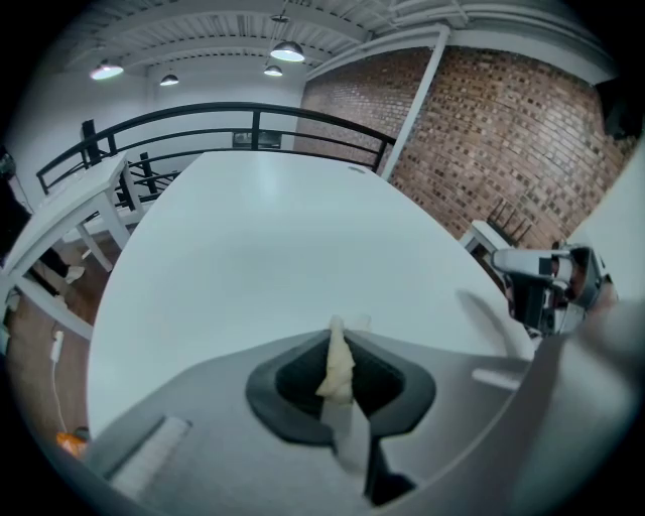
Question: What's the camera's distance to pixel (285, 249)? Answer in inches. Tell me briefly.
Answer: The camera is separated from pixel (285, 249) by 6.1 in.

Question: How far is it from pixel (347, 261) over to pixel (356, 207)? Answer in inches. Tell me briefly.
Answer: A straight line from pixel (347, 261) to pixel (356, 207) would be 5.9 in long.

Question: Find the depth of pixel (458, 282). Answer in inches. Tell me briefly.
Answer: In camera coordinates, pixel (458, 282) has a depth of 7.6 in.

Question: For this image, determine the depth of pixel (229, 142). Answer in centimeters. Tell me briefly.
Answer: In this image, the depth of pixel (229, 142) is roughly 340.9 cm.

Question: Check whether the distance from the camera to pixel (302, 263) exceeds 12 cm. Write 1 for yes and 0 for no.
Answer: 1

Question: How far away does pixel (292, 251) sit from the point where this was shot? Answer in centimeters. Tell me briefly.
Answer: The range from the camera to pixel (292, 251) is 15.6 cm.

